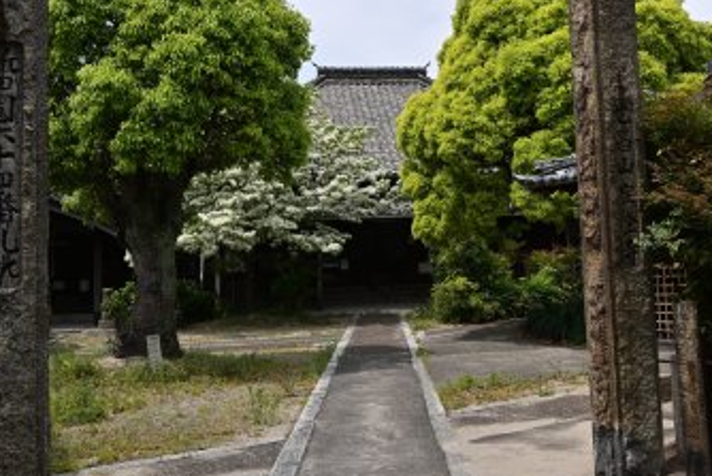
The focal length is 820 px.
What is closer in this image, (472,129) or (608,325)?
(608,325)

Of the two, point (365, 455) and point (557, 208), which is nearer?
point (365, 455)

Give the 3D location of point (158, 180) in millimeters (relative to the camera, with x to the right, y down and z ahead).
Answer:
(-3635, -1087, 15473)

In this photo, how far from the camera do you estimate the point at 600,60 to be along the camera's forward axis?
6215 mm

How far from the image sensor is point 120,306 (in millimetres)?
21547

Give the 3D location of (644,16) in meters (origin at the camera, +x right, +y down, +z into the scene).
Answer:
(6.15, -4.72, 16.71)

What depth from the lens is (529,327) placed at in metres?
18.9

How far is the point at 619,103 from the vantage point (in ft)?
20.5

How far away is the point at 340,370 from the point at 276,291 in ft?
41.6

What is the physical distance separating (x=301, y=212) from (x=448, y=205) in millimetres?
6839

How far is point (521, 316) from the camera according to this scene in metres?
22.5

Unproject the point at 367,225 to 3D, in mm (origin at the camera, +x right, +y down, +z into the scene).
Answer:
(441, -471, 29000)

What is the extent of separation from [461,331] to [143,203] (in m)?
8.78

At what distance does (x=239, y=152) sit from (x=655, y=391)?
10.3 m

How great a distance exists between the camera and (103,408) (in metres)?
11.6

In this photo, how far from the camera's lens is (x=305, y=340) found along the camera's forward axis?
66.3 ft

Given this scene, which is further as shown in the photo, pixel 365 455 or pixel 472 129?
pixel 472 129

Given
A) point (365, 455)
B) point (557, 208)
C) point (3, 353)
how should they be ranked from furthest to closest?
1. point (557, 208)
2. point (365, 455)
3. point (3, 353)

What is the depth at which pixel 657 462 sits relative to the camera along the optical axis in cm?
627

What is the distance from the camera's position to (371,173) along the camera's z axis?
2648 cm

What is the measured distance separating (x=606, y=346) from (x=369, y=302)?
22861 millimetres

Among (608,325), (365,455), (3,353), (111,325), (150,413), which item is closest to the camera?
(3,353)

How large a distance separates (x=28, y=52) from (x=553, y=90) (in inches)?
522
